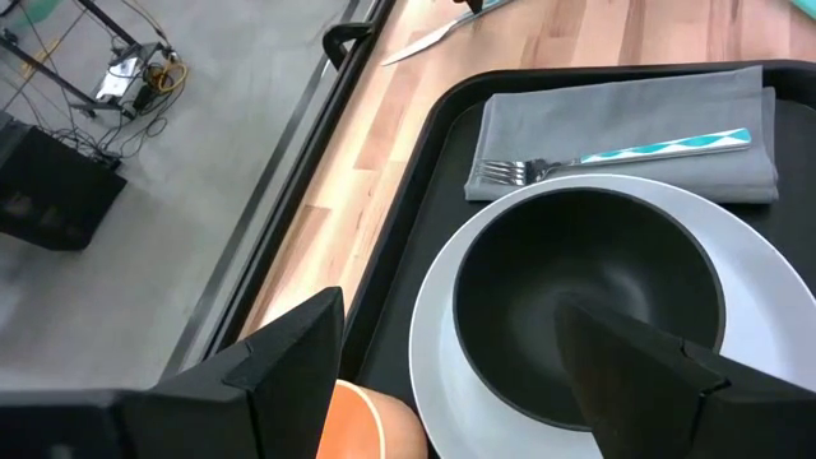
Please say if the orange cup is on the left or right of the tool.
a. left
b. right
a
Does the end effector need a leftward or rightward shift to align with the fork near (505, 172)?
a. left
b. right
b
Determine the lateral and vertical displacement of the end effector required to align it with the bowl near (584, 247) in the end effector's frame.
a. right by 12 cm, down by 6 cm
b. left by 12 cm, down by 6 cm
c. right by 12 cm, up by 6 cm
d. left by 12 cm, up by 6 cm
a
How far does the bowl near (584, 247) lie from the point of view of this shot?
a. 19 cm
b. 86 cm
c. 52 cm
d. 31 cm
d
